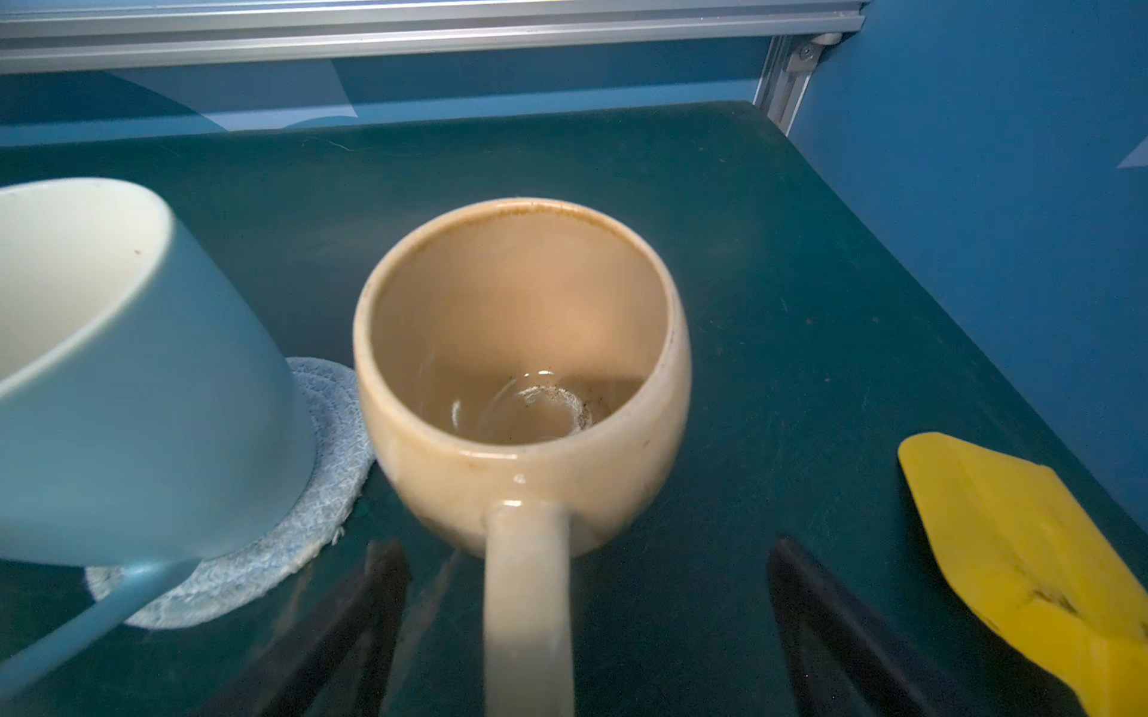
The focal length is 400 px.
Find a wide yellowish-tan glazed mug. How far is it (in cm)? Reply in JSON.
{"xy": [524, 339], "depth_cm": 17.2}
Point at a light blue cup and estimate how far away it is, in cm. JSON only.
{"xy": [157, 437], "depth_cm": 10.1}
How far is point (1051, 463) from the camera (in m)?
0.183
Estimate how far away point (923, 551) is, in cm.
16.1
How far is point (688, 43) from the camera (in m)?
0.375
